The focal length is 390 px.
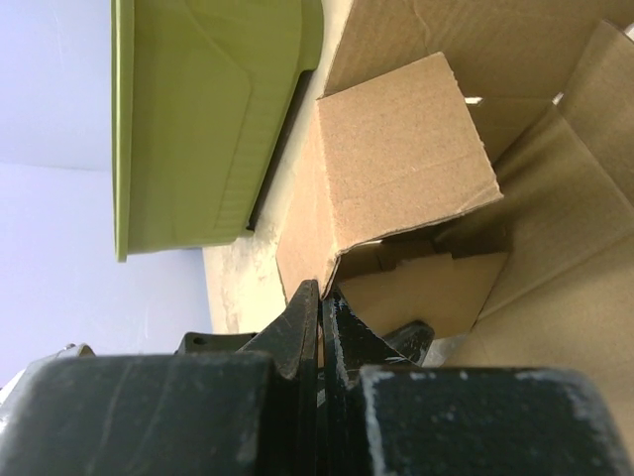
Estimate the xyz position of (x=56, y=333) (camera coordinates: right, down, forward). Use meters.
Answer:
(-0.470, 0.157, 0.676)

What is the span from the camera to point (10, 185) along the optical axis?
0.737 m

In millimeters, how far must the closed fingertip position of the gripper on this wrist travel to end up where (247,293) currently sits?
438

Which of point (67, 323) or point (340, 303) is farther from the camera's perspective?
point (67, 323)

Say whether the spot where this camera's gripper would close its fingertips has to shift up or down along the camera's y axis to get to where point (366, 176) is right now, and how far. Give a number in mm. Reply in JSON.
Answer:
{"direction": "up", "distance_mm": 38}

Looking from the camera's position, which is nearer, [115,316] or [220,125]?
[220,125]

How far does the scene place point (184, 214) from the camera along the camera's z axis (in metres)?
0.438

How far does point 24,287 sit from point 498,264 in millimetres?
792

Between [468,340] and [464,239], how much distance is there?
0.057m

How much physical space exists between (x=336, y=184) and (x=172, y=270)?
765 mm

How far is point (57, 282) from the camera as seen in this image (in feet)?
2.325

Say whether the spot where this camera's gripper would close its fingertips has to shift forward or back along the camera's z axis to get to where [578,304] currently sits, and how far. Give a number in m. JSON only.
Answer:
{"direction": "forward", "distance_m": 0.019}

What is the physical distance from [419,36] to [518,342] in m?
0.151

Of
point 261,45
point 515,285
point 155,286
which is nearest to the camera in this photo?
point 515,285

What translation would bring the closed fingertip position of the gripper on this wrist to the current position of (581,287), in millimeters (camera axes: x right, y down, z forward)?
(112, 1, 17)

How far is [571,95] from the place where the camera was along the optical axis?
165mm

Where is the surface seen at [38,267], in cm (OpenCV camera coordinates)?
(-52.4, 4.2, 70.4)

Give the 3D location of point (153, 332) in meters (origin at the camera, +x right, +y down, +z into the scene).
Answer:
(-0.330, 0.170, 0.744)

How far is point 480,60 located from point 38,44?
2.107ft

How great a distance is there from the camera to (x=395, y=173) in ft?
0.361

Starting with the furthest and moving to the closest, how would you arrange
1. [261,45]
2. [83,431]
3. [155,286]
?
[155,286], [261,45], [83,431]

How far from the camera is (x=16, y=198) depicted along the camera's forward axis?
0.732 metres

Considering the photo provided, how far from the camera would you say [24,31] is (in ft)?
1.700

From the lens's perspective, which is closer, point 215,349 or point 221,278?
point 215,349

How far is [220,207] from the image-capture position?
45.6 centimetres

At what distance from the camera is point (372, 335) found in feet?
0.306

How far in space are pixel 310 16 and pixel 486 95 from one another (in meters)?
0.250
